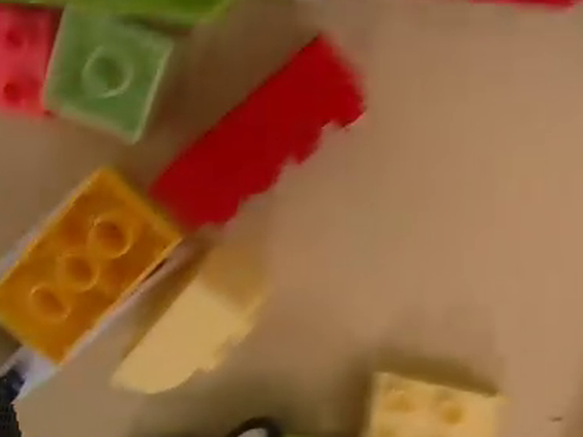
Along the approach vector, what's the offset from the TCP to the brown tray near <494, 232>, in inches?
4.3 inches
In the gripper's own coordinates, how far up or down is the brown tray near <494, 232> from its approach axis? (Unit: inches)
down 1.3 inches
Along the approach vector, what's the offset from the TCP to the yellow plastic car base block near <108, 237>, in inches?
3.6 inches
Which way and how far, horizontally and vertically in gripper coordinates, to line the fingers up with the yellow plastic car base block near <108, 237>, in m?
left 0.062 metres, down 0.025 metres
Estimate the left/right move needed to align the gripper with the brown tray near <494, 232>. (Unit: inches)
right 2.5 inches
